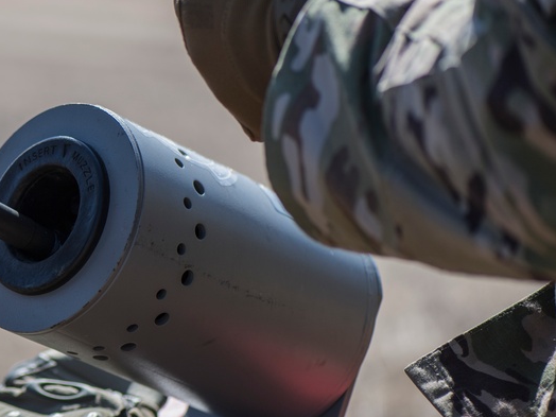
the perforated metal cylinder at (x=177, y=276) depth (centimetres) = 111
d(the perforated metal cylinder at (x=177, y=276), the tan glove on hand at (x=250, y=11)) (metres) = 0.17
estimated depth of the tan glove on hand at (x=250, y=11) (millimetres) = 1073
